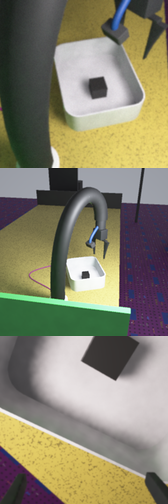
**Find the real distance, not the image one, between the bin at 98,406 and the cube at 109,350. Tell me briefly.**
Roughly 76 millimeters in a straight line.

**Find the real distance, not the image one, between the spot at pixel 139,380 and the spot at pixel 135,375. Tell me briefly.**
Roughly 8 millimeters in a straight line.

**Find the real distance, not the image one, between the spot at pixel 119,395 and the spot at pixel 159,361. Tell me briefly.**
Roughly 59 millimeters in a straight line.

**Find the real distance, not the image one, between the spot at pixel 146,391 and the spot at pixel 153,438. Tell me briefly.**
Roughly 66 millimeters in a straight line.

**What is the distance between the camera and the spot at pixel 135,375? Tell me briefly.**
The camera is 213 millimeters from the spot at pixel 135,375.

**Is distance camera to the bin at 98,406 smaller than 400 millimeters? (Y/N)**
Y.

